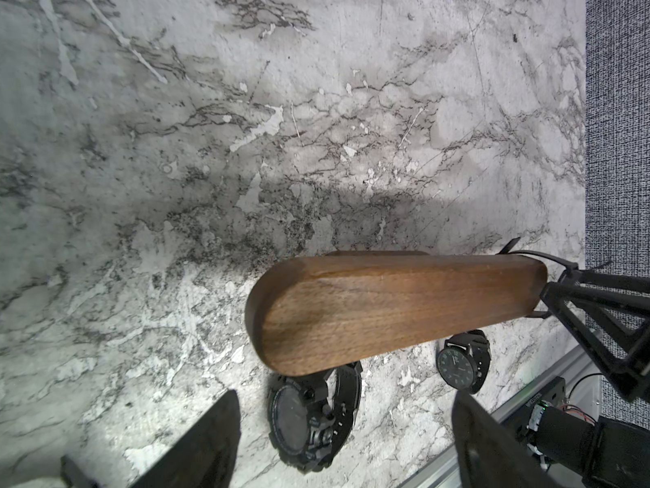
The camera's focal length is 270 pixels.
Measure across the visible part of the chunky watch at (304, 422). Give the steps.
Real span ≈ 6.5 cm
Edge pixels: (270, 429), (356, 413)
Span in pixels = √((356 − 270)² + (429 − 413)²) = 87 px
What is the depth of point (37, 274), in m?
0.129
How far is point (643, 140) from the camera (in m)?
0.485
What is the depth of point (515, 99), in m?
0.354
